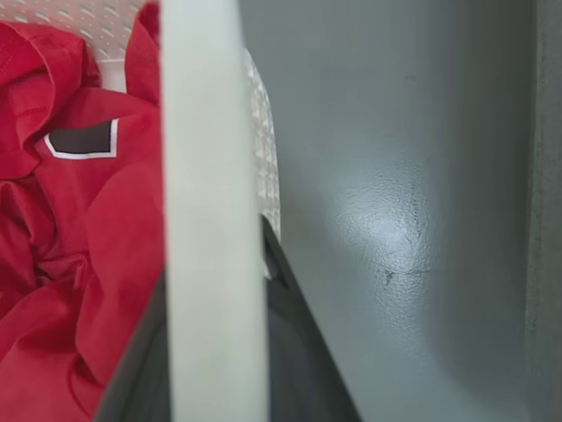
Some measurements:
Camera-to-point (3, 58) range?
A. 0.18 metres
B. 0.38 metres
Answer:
A
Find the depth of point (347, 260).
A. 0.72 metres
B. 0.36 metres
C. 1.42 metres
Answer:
B
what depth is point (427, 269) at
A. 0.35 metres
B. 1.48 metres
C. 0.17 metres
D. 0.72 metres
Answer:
A
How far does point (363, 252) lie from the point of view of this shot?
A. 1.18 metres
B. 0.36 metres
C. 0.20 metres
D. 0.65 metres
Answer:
B
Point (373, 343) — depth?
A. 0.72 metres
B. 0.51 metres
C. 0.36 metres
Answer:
C
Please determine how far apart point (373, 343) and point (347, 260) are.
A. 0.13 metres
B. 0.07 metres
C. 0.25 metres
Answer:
B
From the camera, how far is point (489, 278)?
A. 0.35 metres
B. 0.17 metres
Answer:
A
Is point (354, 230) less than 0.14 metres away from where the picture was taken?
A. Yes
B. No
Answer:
B
